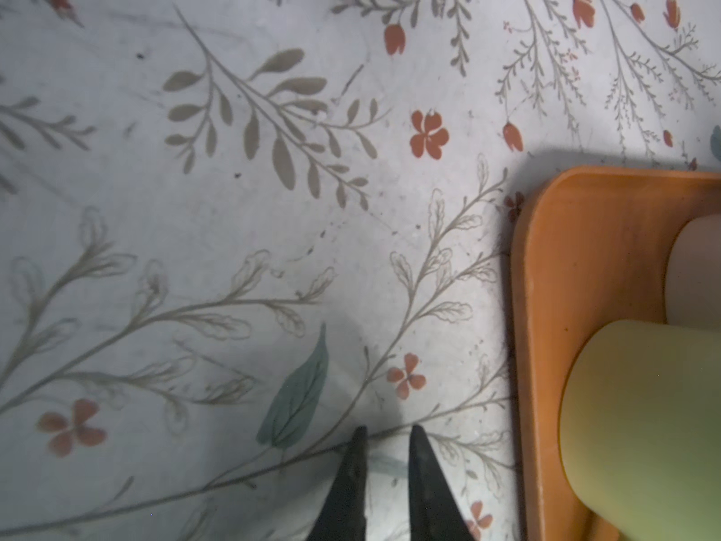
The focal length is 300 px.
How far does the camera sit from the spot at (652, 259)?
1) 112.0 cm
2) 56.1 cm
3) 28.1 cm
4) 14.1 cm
4) 14.1 cm
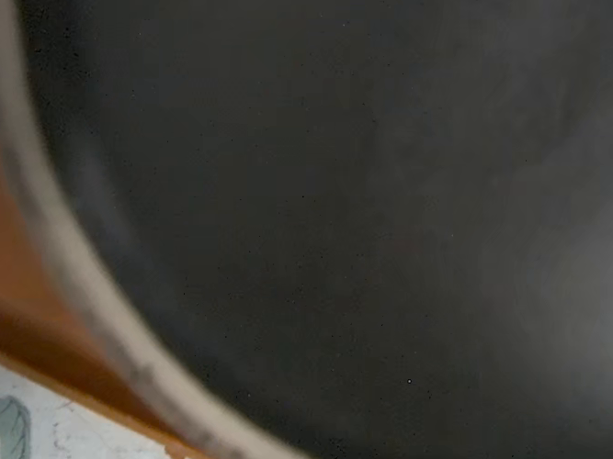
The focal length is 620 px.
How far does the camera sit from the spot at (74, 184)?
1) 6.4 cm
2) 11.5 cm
1) 6.4 cm
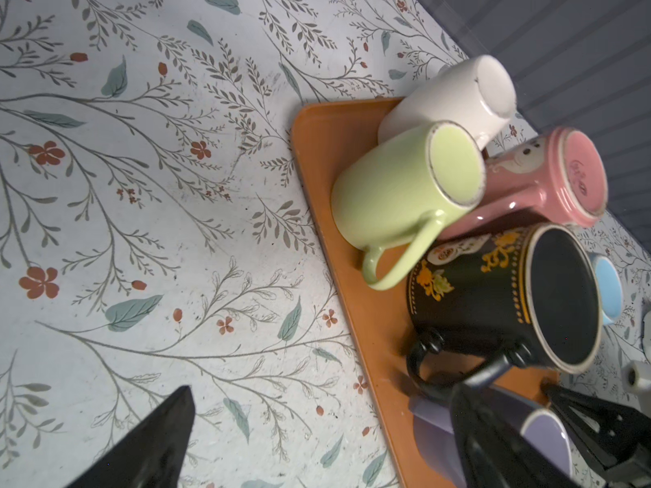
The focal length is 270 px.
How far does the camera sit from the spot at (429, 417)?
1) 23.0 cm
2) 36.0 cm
1) 23.0 cm
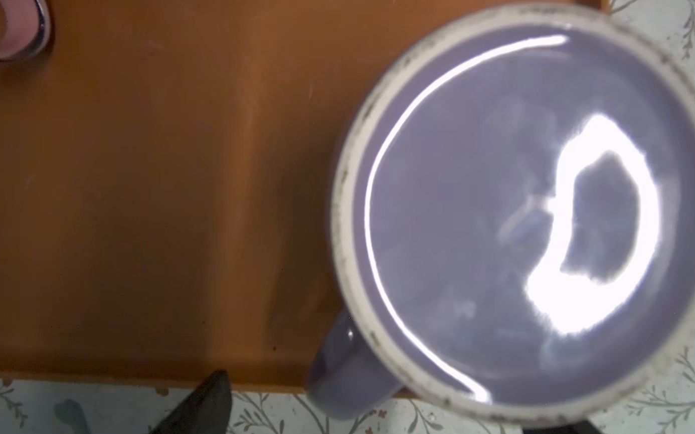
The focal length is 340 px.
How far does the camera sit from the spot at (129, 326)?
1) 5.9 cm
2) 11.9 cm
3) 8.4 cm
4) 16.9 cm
4) 16.9 cm
